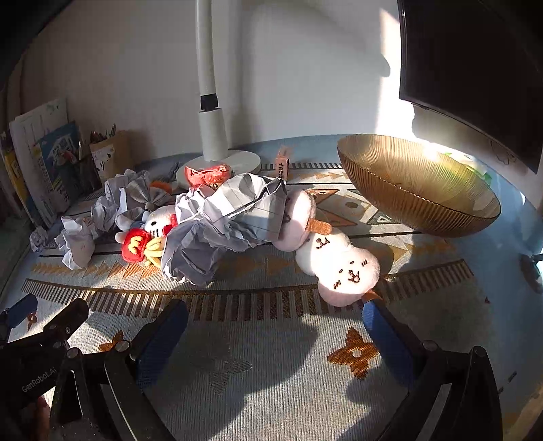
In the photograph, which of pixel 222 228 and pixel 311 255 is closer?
pixel 222 228

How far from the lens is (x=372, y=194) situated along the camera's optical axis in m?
0.207

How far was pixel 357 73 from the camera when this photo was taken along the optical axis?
317 mm

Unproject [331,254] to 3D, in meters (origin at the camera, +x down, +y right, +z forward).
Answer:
(0.012, 0.047, 0.167)

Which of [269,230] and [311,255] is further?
[311,255]

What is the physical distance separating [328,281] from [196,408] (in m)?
0.139

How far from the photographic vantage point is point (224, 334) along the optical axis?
14.7 centimetres

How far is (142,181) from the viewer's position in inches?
9.59

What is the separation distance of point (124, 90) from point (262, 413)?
599 mm

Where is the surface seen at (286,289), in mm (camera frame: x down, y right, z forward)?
(42, 11, 178)

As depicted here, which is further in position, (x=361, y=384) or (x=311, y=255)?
(x=311, y=255)

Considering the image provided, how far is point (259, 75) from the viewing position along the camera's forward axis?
0.327 meters

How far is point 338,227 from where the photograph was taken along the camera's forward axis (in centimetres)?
23.9

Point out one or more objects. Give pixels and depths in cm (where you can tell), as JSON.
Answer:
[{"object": "big crumpled paper", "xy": [224, 224], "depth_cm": 15.4}, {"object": "pink plush", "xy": [339, 264], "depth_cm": 15.9}, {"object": "white lamp", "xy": [212, 135], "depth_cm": 33.5}, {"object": "dark screen", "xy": [475, 68]}, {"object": "ribbed amber bowl", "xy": [417, 200], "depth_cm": 15.7}, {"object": "red crumpled wrapper", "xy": [207, 174], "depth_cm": 20.2}]

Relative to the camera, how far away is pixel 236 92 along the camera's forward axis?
349mm

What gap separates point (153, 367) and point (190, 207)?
15.8 cm

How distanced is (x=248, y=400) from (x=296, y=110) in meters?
0.476

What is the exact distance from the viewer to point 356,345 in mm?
135
